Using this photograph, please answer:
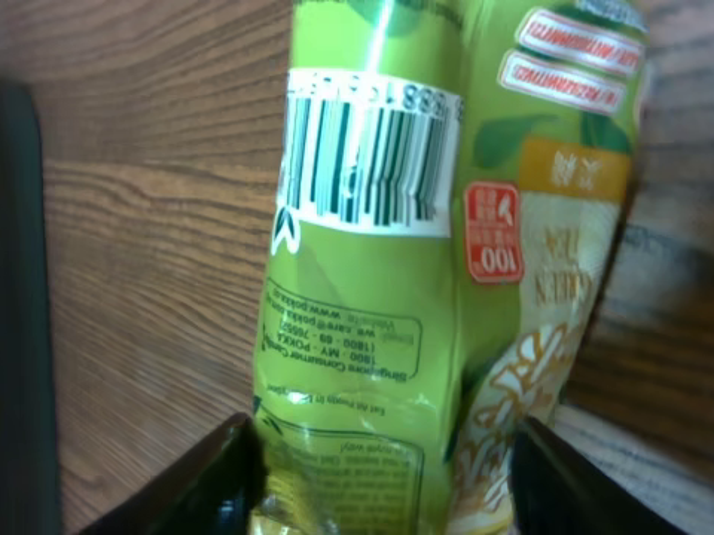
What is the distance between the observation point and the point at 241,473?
0.08 m

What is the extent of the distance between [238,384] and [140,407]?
7.5 cm

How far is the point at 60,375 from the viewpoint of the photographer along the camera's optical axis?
0.28 metres

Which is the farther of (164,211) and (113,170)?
(113,170)

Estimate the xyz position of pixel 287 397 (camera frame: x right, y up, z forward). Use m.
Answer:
(-0.011, -0.020, 0.077)

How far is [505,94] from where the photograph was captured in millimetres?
79

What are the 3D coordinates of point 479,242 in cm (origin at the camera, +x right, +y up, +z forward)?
(2.1, 0.4, 8.0)

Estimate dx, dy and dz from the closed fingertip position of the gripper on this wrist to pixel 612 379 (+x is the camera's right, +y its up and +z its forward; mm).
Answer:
(50, 10, 7)

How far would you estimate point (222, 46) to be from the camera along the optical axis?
0.17 m

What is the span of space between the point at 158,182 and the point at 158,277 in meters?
0.04

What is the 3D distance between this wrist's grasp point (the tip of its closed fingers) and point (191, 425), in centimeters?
13.3

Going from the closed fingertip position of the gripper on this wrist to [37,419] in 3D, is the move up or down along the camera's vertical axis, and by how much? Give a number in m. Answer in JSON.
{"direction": "down", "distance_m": 0.052}

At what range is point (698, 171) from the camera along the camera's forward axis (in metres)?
0.09

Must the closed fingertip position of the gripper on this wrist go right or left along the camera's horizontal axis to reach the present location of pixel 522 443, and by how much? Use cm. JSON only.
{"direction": "right", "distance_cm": 2.5}

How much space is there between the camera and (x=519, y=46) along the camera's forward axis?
0.258 ft

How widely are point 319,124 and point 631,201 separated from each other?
68 mm

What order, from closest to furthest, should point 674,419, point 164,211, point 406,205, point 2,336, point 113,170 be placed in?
point 406,205 < point 674,419 < point 164,211 < point 113,170 < point 2,336

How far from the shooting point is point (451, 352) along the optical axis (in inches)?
2.99

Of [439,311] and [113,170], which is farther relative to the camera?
[113,170]

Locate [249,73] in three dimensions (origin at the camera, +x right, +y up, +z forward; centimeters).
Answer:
(-3.6, 6.5, 16.4)

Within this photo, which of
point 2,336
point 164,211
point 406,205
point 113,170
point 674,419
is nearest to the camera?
point 406,205

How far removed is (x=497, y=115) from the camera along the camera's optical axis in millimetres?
80

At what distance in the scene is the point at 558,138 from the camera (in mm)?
85

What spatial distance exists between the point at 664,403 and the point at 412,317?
0.204ft

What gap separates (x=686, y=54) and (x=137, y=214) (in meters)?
0.20
